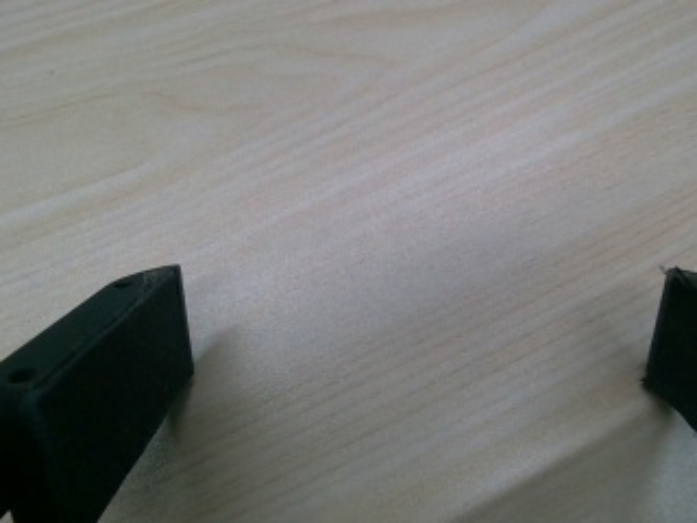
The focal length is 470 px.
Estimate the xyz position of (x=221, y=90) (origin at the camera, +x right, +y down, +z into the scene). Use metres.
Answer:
(-0.036, -0.048, 0.136)

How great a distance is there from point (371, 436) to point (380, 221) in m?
0.049

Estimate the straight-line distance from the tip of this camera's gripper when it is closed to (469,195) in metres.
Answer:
0.027

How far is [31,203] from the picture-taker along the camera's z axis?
0.403 feet

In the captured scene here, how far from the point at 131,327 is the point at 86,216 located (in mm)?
63

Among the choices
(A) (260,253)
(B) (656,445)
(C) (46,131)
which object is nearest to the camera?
(B) (656,445)

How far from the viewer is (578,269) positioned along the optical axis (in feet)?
0.341

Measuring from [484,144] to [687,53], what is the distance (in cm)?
7.1

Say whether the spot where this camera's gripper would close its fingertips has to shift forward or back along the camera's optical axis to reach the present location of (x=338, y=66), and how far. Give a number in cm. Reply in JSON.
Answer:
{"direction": "forward", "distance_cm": 2.5}

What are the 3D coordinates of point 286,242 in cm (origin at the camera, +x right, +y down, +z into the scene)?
(-1.4, -0.4, 11.2)

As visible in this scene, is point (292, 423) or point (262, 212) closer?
point (292, 423)

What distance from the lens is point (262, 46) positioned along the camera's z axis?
0.143 m

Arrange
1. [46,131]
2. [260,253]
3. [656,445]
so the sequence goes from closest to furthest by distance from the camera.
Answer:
1. [656,445]
2. [260,253]
3. [46,131]

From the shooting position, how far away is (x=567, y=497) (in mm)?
85

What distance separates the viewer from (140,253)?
0.114m

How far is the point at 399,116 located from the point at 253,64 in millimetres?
47

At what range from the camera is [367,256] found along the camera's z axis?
0.359 ft

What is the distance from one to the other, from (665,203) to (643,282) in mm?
23

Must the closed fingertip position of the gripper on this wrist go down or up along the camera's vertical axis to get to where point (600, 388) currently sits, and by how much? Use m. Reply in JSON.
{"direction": "down", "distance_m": 0.018}

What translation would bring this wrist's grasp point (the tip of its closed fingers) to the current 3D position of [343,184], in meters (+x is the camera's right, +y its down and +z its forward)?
(-0.018, -0.027, 0.006)

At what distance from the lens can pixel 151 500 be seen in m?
0.091

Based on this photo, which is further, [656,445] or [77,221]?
[77,221]

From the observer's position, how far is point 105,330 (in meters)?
0.066

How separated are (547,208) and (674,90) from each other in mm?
56

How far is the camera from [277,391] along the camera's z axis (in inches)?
3.84

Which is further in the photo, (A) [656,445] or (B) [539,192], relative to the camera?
(B) [539,192]

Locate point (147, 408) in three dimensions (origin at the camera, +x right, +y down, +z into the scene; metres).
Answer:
(-0.031, 0.023, 0.075)
